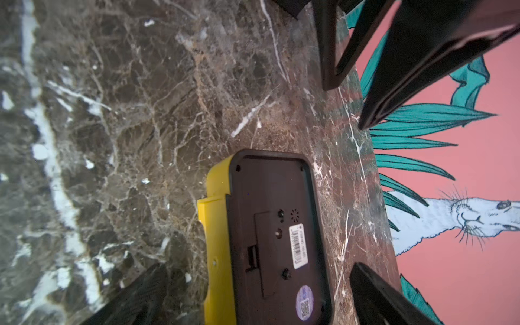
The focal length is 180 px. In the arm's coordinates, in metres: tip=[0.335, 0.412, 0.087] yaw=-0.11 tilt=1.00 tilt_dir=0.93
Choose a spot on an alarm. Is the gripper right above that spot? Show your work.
Alarm: pixel (270, 224)
Where the gripper would land: (231, 264)
Error right in the picture ≈ 0.032 m
Error up in the picture ≈ 0.025 m
Picture right, in the arm's axes = (cos(yaw), sin(yaw)) = (cos(-0.11), sin(-0.11)) = (0.994, -0.110)
Picture up, in the arm's axes = (-sin(yaw), cos(yaw)) = (0.110, 0.994)
Move = error right * picture right + error up * picture up = 0.032 * (0.994, -0.110) + 0.025 * (0.110, 0.994) = (0.035, 0.021) m
Goal = tip + move = (0.335, 0.412) + (0.035, 0.021) = (0.370, 0.433) m
Length of the move = sqrt(0.035^2 + 0.021^2) = 0.041 m
Lined up (within 0.02 m)? 0.041 >= 0.02, so no
